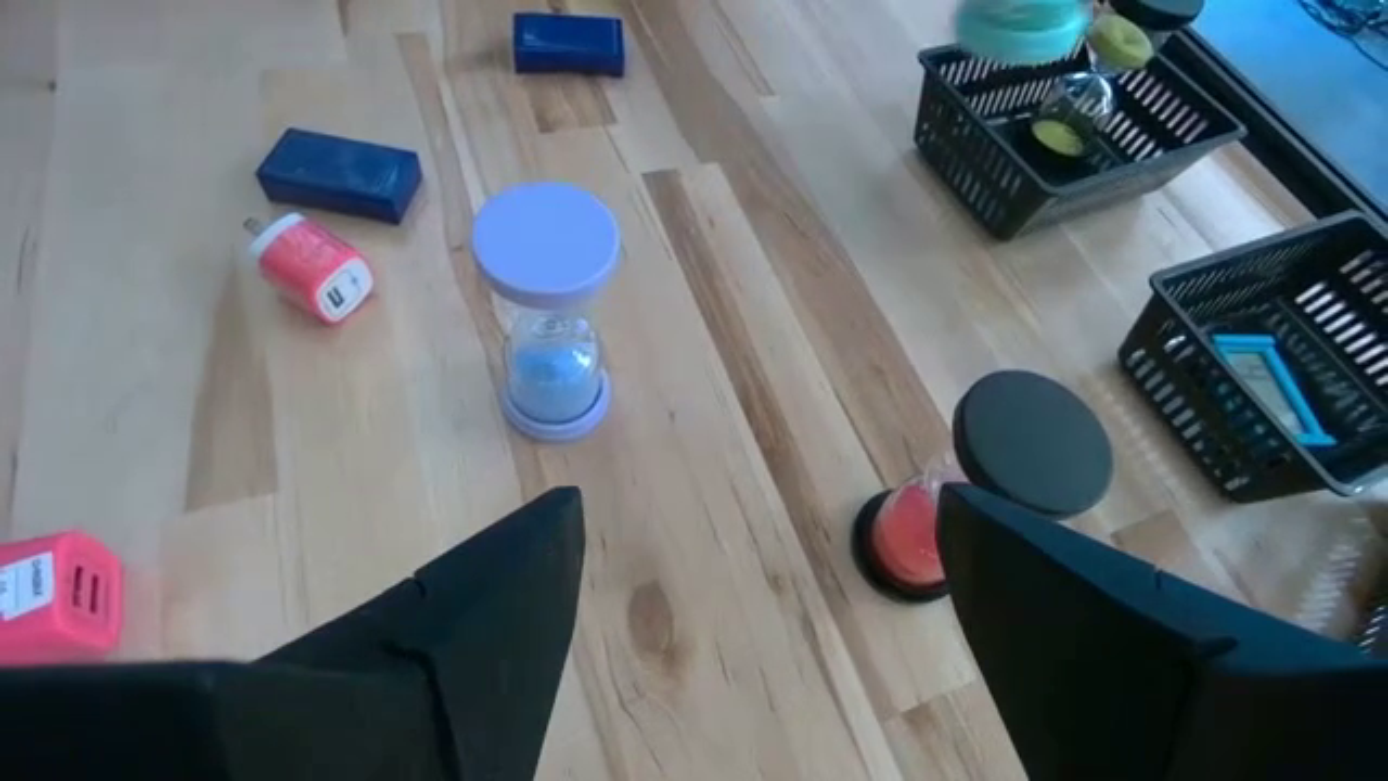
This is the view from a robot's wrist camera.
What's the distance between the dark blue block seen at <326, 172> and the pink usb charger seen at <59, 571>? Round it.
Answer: approx. 19 cm
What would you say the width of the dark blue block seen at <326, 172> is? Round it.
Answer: approx. 4 cm
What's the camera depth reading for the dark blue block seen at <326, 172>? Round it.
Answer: approx. 32 cm
